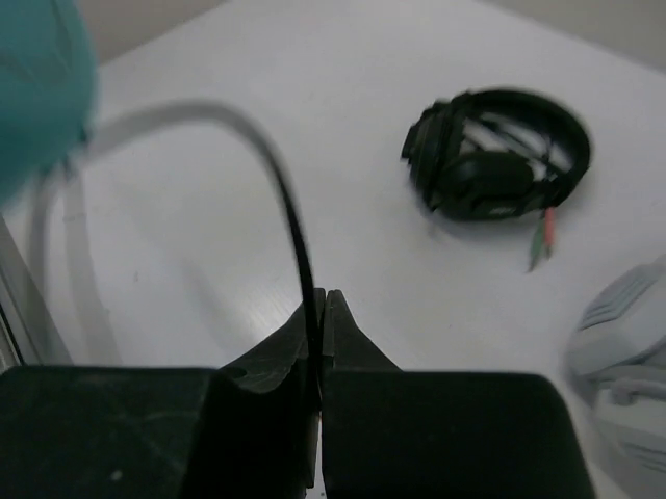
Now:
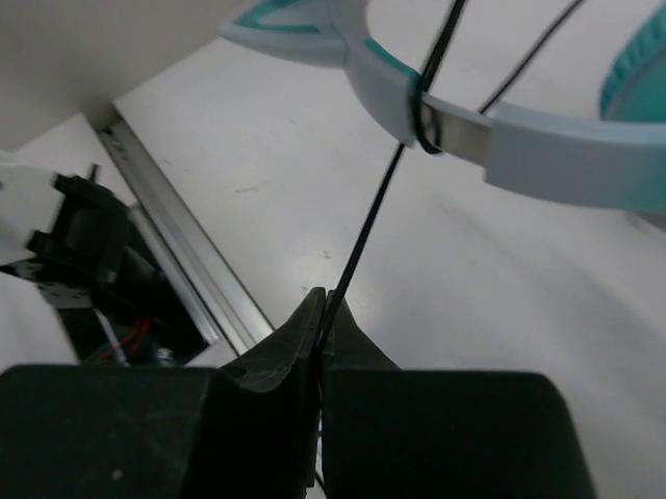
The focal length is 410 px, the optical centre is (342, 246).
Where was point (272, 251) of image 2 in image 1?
[84, 276]
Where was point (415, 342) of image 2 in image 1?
[204, 362]
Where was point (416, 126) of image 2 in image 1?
moved
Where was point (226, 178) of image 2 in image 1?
[56, 207]
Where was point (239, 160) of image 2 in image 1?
[74, 189]
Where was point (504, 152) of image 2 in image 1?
moved
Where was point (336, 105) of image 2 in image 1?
[177, 135]
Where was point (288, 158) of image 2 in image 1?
[121, 186]
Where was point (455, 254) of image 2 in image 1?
[259, 272]
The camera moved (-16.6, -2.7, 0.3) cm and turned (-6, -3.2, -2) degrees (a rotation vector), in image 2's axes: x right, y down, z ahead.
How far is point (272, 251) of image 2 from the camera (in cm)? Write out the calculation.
In image 1: (84, 276)
Lens distortion: small
Corrected for the turn = (84, 276) rotated by (6, 3.2, 2) degrees = (115, 224)
Disparity in x = 115 - 272 = -157 px
Pixels from centre = 115 - 342 = -227 px
Depth = (focal length * move right - pixels from centre * move ahead) / disparity = (410 * (-16.6) - (-227) * 0.3) / (-157) = (-6806 - (-68.1)) / (-157) = -6737.9 / (-157) = 42.9 cm
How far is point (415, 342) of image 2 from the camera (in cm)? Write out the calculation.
In image 1: (204, 362)
Lens distortion: small
Corrected for the turn = (204, 362) rotated by (6, 3.2, 2) degrees = (229, 311)
Disparity in x = 229 - 415 = -186 px
Pixels from centre = 229 - 342 = -113 px
Depth = (focal length * move right - pixels from centre * move ahead) / disparity = (410 * (-16.6) - (-113) * 0.3) / (-186) = (-6806 - (-33.9)) / (-186) = -6772.1 / (-186) = 36.4 cm
